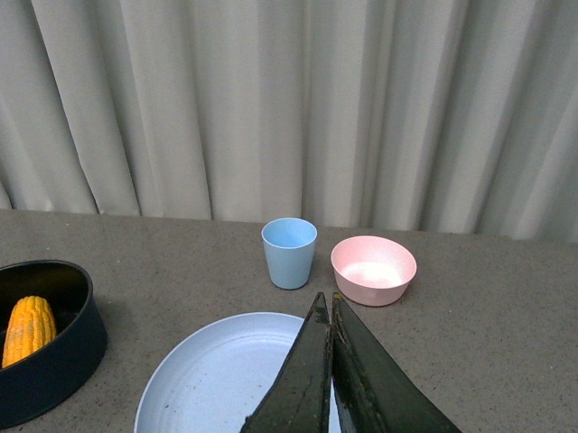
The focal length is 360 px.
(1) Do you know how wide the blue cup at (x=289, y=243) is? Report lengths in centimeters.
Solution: 6.7 centimeters
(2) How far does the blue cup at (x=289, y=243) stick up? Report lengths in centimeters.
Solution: 8.5 centimeters
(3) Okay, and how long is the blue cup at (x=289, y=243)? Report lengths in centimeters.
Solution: 10.5 centimeters
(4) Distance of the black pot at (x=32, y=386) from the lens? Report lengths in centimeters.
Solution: 33.9 centimeters
